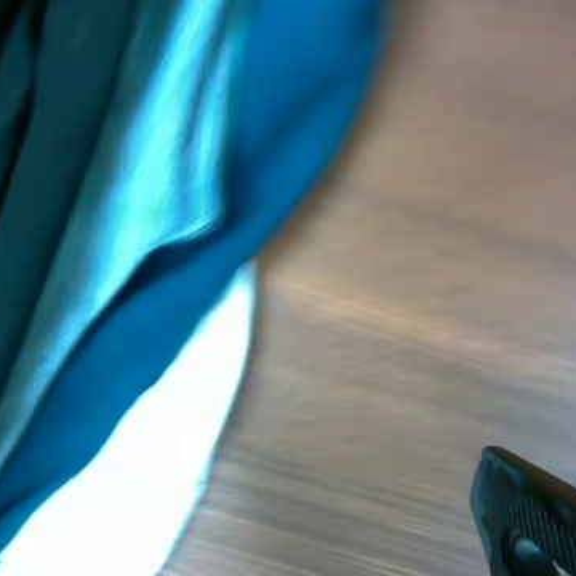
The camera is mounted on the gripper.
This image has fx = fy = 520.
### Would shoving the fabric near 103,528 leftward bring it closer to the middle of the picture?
no

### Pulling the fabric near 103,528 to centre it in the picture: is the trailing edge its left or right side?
left

